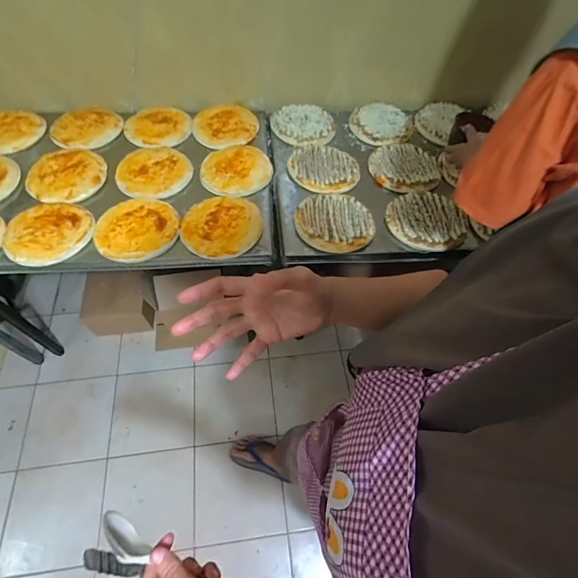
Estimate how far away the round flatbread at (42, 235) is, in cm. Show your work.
Opposite edges: (4, 235), (92, 235)
Real size ≈ 21.7 cm
Size in the image = 92 − 4 = 88 px
Focal length ≈ 360 px
Distance from the camera = focal length × real size ÷ size in the image = 360 × 21.7 ÷ 88 = 88.8 cm
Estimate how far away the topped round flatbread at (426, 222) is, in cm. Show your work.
Opposite edges: (385, 222), (468, 222)
Real size ≈ 21.7 cm
Size in the image = 468 − 385 = 83 px
Distance from the camera = focal length × real size ÷ size in the image = 360 × 21.7 ÷ 83 = 94.1 cm
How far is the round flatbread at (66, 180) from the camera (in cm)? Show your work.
Opposite edges: (26, 176), (107, 176)
Real size ≈ 22.4 cm
Size in the image = 107 − 26 = 81 px
Distance from the camera = focal length × real size ÷ size in the image = 360 × 22.4 ÷ 81 = 99.6 cm
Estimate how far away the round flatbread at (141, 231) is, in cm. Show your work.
Opposite edges: (93, 231), (179, 231)
Real size ≈ 21.4 cm
Size in the image = 179 − 93 = 86 px
Distance from the camera = focal length × real size ÷ size in the image = 360 × 21.4 ÷ 86 = 89.6 cm
